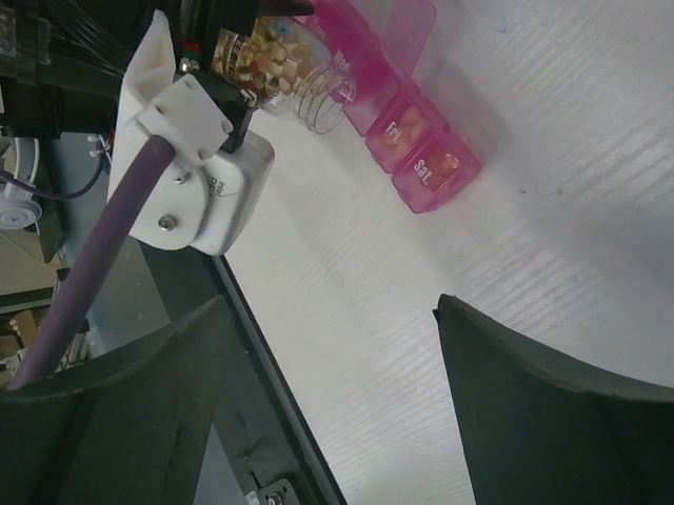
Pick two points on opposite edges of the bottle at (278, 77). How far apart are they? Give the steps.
True size ≈ 4.8 cm
Edge pixels: (258, 106), (312, 33)
Size in the image = √((312 − 258)² + (106 − 33)²) = 91 px
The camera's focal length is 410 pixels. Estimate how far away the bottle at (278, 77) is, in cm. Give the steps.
Distance = focal length × true size / size in the image = 410 × 4.8 / 91 = 21.6 cm
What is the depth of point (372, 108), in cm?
23.4
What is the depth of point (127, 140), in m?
0.115
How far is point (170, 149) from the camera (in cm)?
11.2
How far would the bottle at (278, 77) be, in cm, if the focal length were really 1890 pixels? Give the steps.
Distance = focal length × true size / size in the image = 1890 × 4.8 / 91 = 99.7 cm
